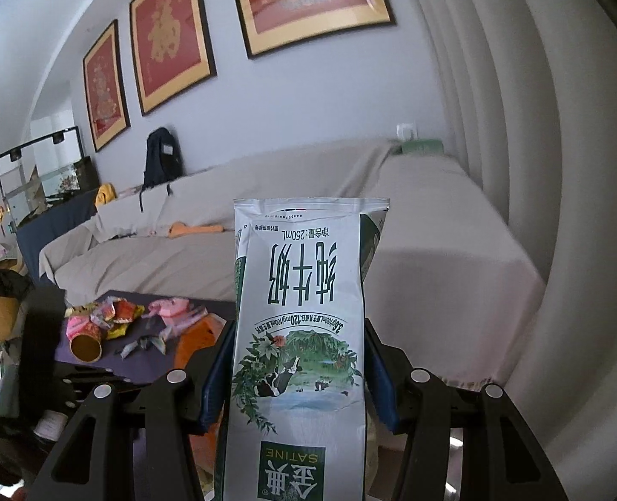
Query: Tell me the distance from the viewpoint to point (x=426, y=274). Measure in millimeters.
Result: Approximately 280 millimeters.
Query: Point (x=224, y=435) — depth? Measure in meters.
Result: About 0.073 meters.
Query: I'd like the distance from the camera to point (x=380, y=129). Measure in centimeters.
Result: 99.2 centimeters from the camera.
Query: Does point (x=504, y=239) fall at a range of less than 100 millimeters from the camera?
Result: no
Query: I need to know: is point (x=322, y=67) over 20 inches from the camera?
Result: yes
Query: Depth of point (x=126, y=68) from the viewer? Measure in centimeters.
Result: The camera is 124.1 centimeters from point (x=126, y=68).
